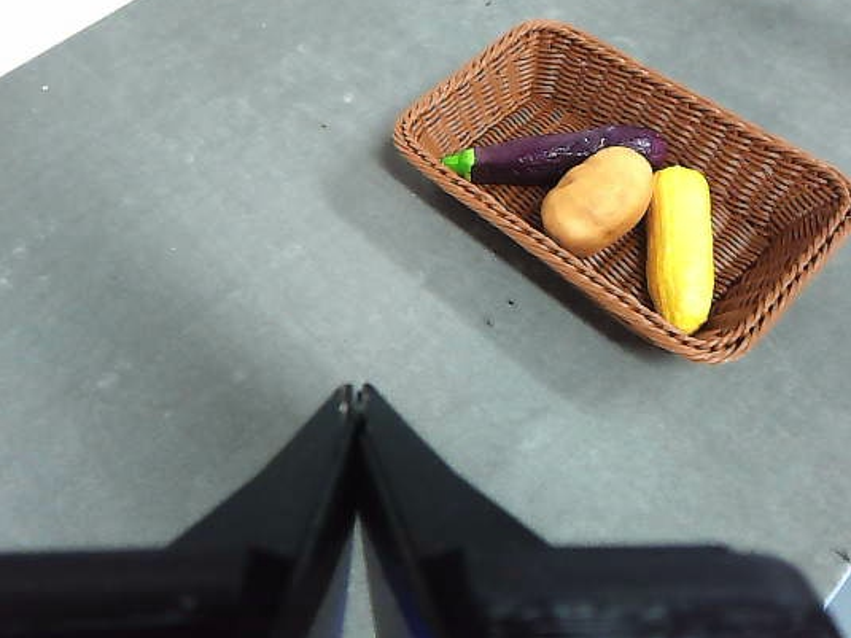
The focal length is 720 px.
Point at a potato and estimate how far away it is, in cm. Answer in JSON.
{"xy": [597, 198], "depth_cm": 50.3}
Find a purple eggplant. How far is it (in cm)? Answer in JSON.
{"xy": [568, 153], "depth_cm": 55.0}
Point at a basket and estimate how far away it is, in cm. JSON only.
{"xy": [777, 182], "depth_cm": 52.7}
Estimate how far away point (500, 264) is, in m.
0.557
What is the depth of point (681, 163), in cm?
57.5
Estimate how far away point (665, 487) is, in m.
0.459
